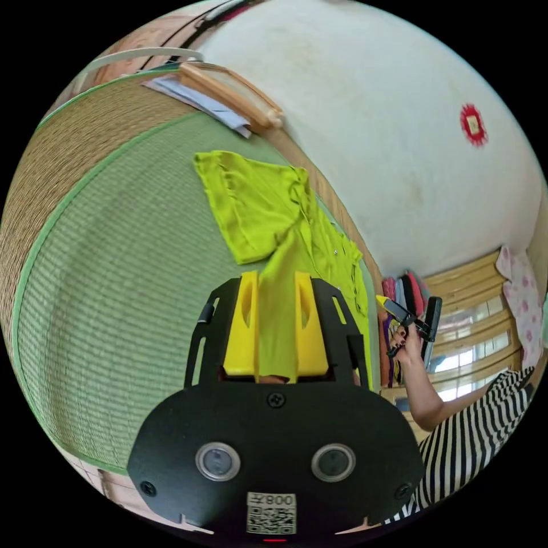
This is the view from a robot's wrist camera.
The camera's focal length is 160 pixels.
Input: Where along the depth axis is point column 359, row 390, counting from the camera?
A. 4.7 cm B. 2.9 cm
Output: A
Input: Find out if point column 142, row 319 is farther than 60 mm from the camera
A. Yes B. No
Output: A
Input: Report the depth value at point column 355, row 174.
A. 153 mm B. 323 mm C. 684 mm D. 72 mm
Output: C
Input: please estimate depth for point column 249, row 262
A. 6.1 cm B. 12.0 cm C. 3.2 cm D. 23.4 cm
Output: D
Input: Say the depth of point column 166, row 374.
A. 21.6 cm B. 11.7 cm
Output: B
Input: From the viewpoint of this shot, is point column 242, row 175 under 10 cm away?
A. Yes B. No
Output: B
